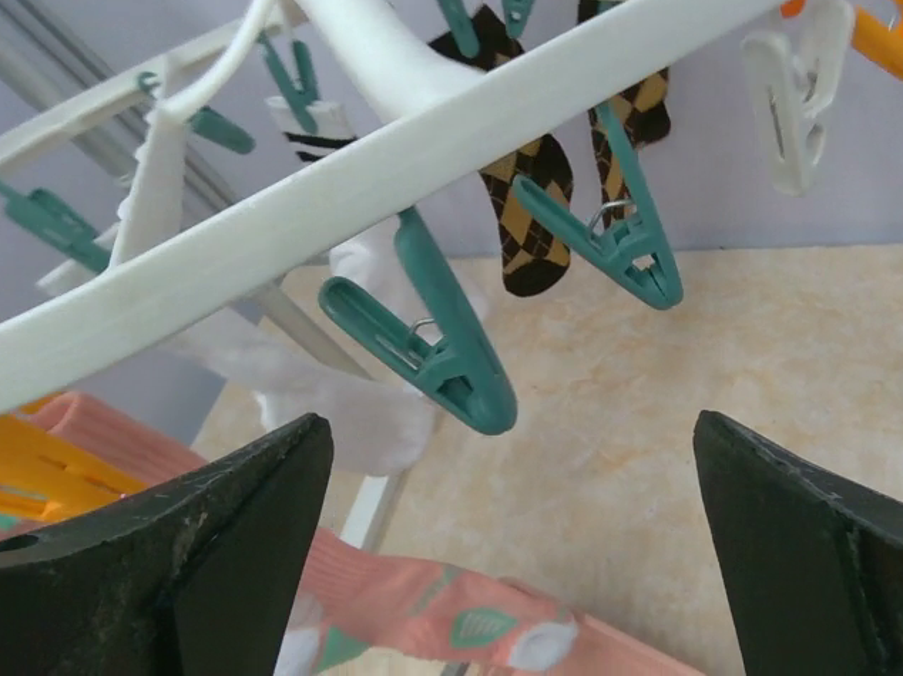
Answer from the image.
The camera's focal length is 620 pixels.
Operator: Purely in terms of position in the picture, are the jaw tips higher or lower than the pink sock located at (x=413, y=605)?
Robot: Higher
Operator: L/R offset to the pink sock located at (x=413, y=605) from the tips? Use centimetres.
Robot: 6.5 left
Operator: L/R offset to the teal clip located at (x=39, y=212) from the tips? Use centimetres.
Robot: 24.3 left
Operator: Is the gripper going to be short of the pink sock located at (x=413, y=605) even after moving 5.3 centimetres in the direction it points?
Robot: No
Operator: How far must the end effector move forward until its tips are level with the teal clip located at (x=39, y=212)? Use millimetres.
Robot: 168
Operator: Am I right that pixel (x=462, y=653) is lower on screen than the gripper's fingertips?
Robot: Yes
